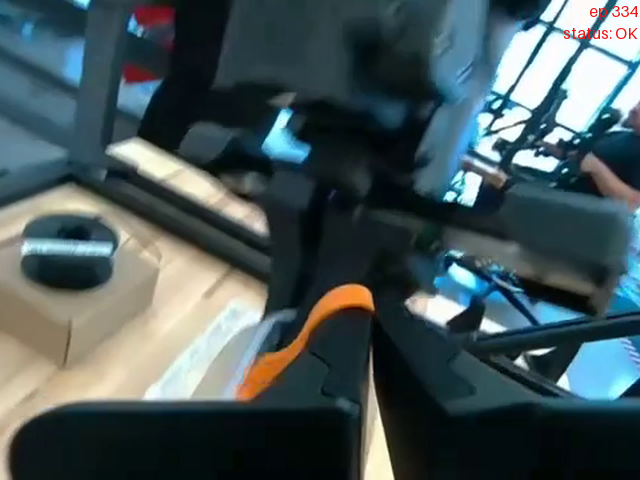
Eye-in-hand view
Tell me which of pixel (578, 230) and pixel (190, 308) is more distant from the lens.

pixel (190, 308)

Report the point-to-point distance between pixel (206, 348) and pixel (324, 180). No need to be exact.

0.31 m

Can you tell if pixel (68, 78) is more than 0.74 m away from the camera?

yes

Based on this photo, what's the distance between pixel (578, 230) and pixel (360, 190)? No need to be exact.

0.07 m

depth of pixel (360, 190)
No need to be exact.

0.15 m

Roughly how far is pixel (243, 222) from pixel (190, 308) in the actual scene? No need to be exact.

0.20 m

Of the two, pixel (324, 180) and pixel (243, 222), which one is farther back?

pixel (243, 222)

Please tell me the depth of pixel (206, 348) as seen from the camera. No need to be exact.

0.42 m

